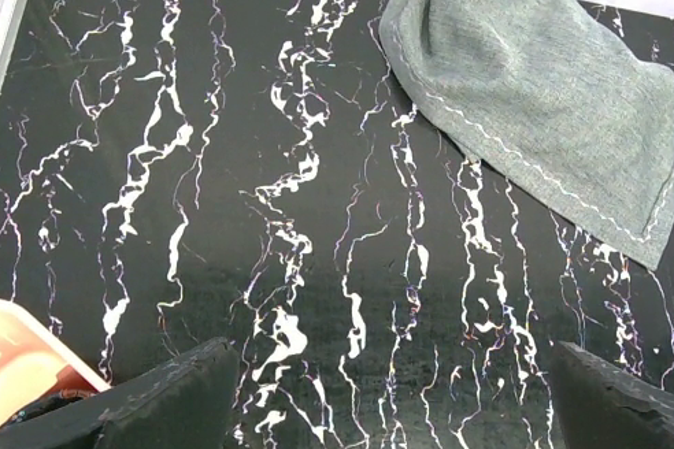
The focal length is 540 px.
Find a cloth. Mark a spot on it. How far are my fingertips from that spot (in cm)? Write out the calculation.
Where the fingertips would meet: pixel (396, 353), depth ~ 14.9 cm
Cloth: pixel (540, 93), depth ~ 47.4 cm
Forward = object depth - fingertip depth = 47.4 - 14.9 = 32.5 cm
Right of the fingertips ~ 12.4 cm
Down from the fingertips ~ -18.9 cm
Total distance = sqrt(forward**2 + right**2 + down**2) = sqrt(32.5**2 + 12.4**2 + (-18.9)**2) = 39.6 cm
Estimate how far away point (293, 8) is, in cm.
51.5
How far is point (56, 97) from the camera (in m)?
0.43
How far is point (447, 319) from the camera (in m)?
0.44
